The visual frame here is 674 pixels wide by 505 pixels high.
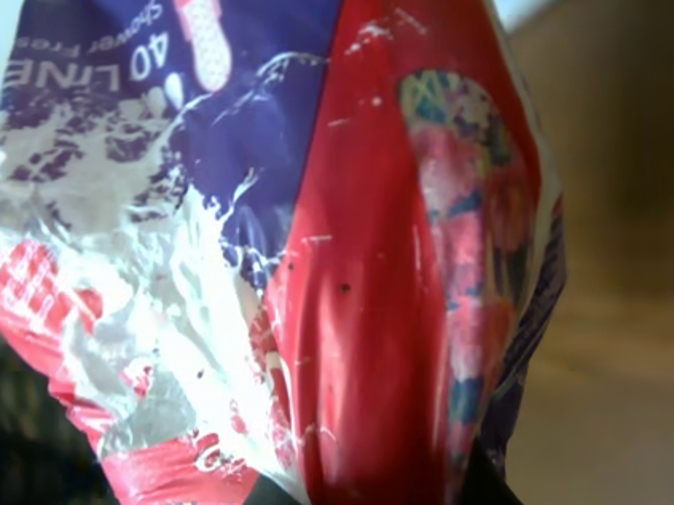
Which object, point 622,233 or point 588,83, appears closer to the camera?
point 622,233

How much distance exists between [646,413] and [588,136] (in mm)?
117

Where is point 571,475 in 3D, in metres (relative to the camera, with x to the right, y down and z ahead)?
(0.097, 0.092, 0.209)

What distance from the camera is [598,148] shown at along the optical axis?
0.217m

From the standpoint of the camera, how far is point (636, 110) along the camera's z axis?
0.204 m

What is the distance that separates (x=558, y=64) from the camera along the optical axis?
0.794ft

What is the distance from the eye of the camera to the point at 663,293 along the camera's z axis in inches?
7.31

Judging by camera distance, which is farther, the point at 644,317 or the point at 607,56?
the point at 607,56

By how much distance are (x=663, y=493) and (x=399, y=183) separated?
18.4 centimetres

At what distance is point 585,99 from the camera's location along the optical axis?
8.90 inches

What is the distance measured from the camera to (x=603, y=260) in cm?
20.9

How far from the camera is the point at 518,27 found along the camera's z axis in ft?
0.884

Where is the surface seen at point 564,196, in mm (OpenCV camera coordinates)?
(104, -25, 230)

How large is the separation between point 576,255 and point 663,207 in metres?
0.041

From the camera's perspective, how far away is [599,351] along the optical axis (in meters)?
0.205

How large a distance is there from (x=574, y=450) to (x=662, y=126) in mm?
135

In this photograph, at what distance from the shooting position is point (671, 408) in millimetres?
178

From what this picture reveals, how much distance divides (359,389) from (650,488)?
0.591ft

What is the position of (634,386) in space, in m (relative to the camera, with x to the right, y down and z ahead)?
(0.113, 0.051, 0.190)
